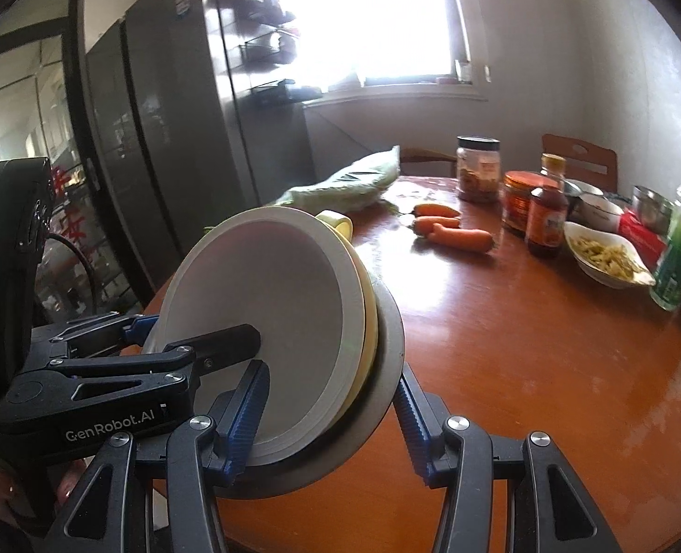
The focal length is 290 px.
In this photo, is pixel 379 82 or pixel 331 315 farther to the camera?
pixel 379 82

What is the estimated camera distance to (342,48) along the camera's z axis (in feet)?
3.747

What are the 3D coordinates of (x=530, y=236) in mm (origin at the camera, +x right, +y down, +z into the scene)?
(288, -65, 363)

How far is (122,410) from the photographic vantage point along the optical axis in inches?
2.47

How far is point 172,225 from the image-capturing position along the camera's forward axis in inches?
44.86

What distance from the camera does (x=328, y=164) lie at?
4.758 ft

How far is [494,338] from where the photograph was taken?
25.2 cm

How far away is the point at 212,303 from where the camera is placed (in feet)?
0.470

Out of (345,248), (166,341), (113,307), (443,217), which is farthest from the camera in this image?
(113,307)

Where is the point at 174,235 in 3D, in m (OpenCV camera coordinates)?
(-0.774, -0.201, 1.172)

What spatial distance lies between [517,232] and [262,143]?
0.953 m

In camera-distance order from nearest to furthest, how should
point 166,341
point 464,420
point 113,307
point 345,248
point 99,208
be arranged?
point 464,420 < point 345,248 < point 166,341 < point 99,208 < point 113,307

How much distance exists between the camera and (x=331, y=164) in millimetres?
1446

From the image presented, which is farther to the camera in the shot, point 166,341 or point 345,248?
point 166,341

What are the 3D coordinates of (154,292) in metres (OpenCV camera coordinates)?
(-1.146, 0.086, 1.503)

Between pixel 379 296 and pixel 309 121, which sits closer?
pixel 379 296

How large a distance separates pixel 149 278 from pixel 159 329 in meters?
1.686

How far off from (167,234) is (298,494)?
4.457ft

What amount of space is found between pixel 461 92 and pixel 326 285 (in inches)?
56.08

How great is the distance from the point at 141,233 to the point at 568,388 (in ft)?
5.594

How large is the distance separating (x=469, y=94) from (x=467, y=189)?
3.017 ft

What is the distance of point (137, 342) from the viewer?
142mm

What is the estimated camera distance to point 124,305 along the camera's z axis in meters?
1.436
